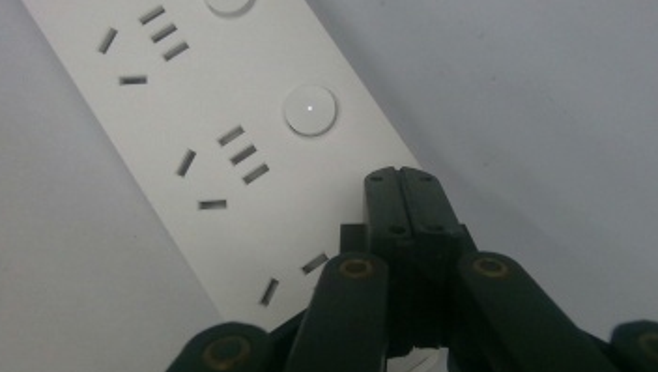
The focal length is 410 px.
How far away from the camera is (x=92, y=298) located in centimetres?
14.3

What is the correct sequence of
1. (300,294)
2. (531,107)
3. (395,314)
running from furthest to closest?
(531,107)
(300,294)
(395,314)

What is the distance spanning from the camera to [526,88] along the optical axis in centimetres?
14.1

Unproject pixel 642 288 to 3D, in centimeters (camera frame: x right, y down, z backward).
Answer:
(10.9, 3.6, -13.5)

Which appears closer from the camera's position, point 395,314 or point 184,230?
point 395,314

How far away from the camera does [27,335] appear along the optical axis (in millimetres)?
143

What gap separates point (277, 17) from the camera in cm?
11.4

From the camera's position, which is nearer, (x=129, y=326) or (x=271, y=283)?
(x=271, y=283)

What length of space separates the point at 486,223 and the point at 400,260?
80 millimetres

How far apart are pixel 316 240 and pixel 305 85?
0.042 metres

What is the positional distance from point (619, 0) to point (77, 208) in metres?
0.209

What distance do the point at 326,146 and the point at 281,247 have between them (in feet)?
0.097

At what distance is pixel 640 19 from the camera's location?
0.463ft

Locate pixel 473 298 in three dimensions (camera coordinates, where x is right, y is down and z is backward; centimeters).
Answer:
(2.2, 1.7, -6.1)

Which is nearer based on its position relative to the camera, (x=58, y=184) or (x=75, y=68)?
(x=75, y=68)

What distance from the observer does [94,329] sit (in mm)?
142

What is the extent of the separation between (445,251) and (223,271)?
0.063 meters

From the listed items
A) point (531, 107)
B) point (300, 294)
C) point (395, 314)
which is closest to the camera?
point (395, 314)

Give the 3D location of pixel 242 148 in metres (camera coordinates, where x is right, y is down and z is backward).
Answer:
(-0.023, -0.010, -0.112)

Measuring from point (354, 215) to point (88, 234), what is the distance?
0.097 metres

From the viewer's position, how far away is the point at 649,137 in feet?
0.454

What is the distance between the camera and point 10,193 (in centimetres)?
14.6

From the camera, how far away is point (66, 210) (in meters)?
0.145
